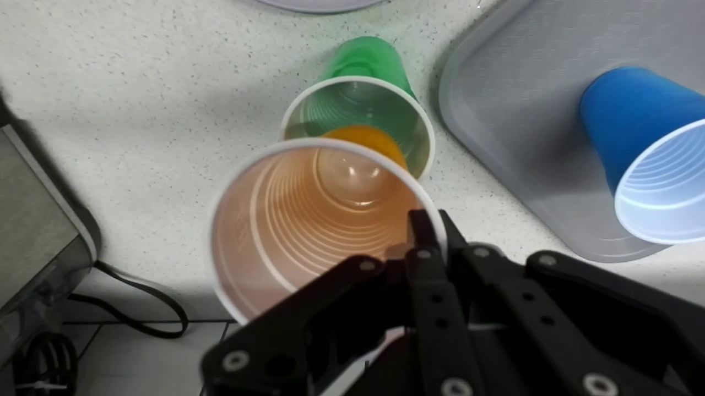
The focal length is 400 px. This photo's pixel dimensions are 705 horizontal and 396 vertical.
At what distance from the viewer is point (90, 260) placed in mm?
475

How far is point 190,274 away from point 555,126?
456mm

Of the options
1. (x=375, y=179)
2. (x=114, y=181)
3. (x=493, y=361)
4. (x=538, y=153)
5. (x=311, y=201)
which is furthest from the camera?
(x=114, y=181)

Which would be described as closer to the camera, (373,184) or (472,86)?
(373,184)

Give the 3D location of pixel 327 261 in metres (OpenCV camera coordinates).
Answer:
(-0.014, 0.032, 0.206)

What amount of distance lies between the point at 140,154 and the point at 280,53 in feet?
0.627

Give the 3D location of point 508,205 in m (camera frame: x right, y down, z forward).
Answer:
(0.154, 0.008, 0.406)

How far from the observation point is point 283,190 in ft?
0.664

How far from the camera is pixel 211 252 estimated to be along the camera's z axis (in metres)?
0.151

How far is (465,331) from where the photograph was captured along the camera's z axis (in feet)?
0.285

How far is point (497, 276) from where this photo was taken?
11.3cm

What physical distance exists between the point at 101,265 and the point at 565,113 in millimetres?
567

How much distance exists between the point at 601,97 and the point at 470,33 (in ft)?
0.362

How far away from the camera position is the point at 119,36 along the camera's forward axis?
0.335 m

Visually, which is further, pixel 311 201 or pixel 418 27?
pixel 418 27

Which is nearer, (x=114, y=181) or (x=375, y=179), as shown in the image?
(x=375, y=179)

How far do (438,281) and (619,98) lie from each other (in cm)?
26.4

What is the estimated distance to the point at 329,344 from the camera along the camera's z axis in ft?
0.340

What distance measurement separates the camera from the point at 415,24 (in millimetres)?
308

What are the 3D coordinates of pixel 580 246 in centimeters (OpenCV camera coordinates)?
(23.0, 5.0, 41.4)

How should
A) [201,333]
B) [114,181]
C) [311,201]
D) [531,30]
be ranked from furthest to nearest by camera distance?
[201,333] > [114,181] > [531,30] > [311,201]

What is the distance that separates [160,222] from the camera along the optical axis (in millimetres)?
471

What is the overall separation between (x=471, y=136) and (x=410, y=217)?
21.7cm
